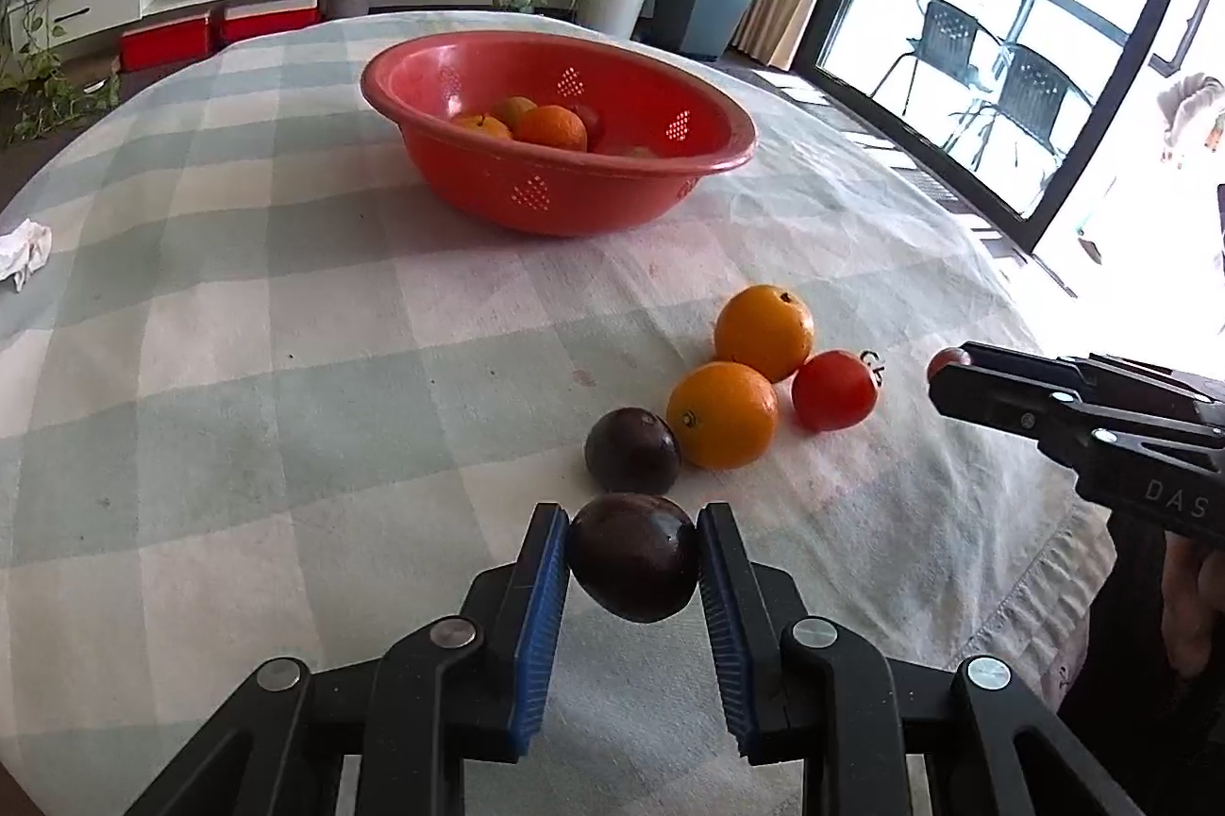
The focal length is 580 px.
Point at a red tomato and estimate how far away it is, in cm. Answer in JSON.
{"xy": [831, 391], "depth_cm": 20.7}
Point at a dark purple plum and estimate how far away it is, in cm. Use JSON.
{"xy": [633, 556], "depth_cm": 10.6}
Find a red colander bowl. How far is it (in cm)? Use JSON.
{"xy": [556, 186], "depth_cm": 21.6}
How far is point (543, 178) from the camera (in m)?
0.212
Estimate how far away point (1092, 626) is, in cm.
17.8
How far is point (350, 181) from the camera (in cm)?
25.7
